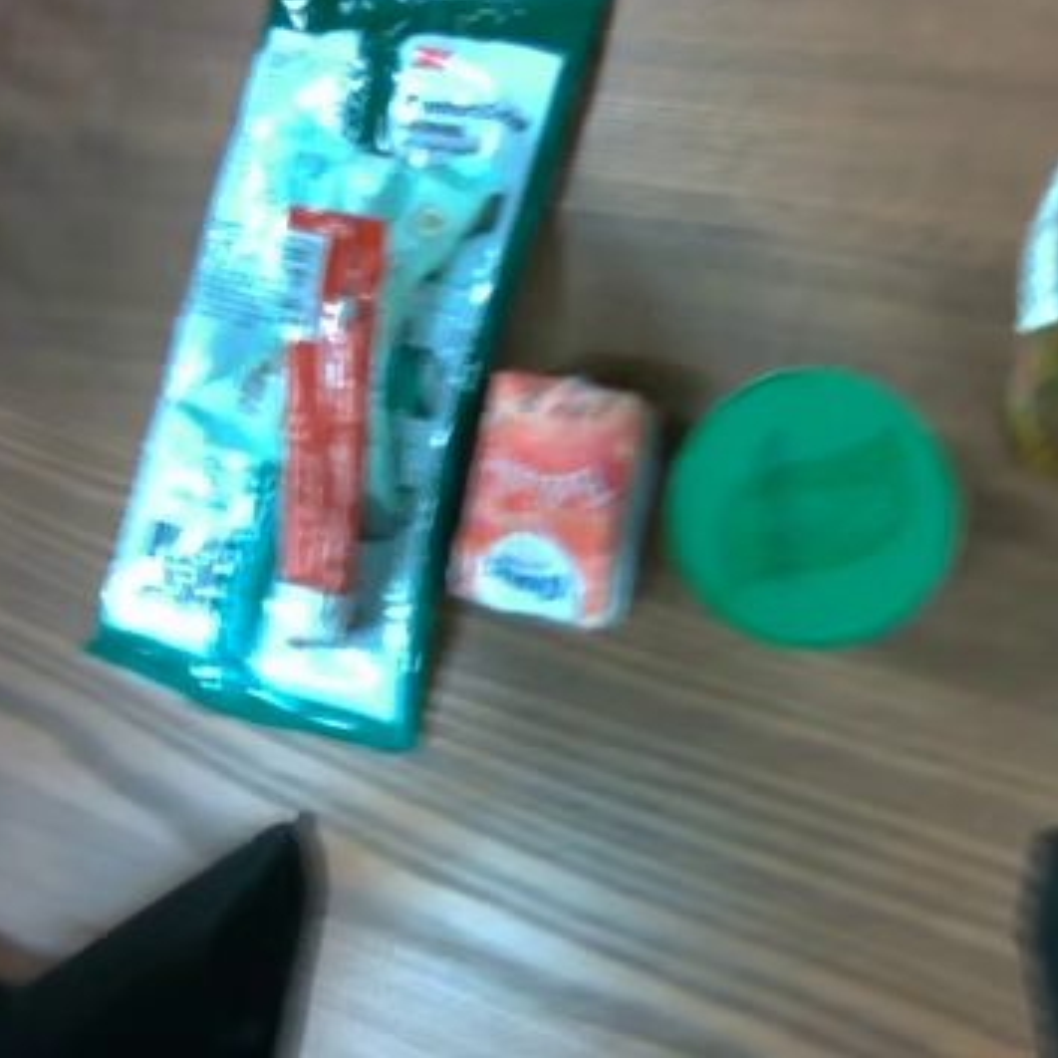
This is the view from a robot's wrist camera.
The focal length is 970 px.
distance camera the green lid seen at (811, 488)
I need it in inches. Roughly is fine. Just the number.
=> 9
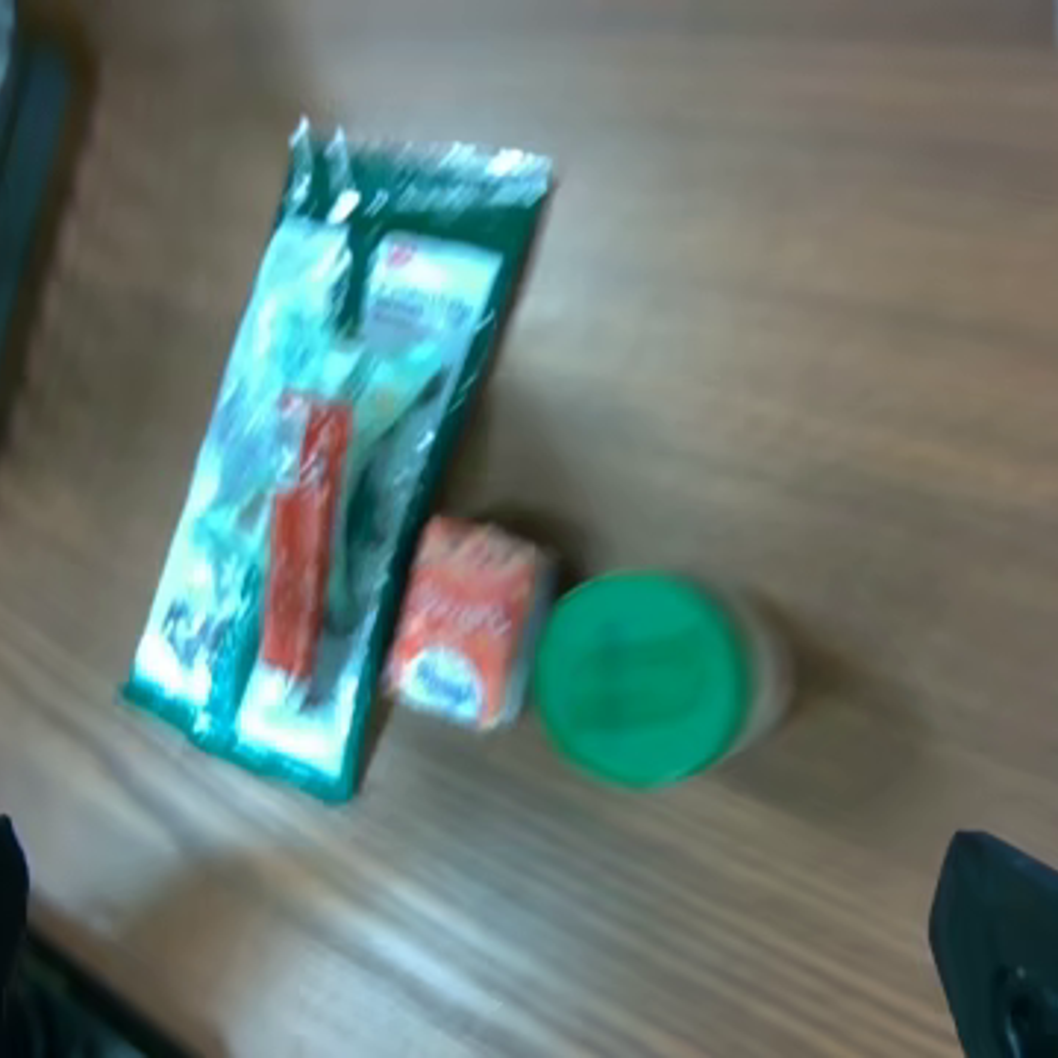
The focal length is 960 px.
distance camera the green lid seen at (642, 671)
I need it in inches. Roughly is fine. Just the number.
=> 11
